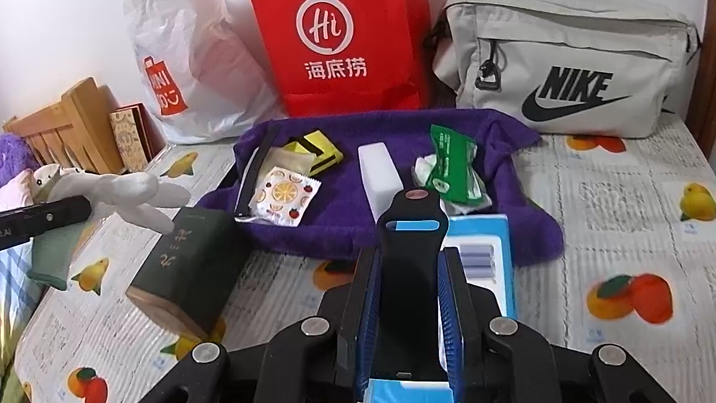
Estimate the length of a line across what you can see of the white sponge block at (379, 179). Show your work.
Real size ≈ 3.6 cm
Endpoints: (363, 184), (398, 174)
Size in the image = √((398 − 363)² + (184 − 174)²) = 36 px
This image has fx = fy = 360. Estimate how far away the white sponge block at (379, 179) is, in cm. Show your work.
Distance = focal length × real size / size in the image = 360 × 3.6 / 36 = 36.0 cm
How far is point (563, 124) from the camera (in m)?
0.424
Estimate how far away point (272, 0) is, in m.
0.432
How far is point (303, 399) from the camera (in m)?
0.055
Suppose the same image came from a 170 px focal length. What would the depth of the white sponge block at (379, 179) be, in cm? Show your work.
Distance = focal length × real size / size in the image = 170 × 3.6 / 36 = 17.0 cm
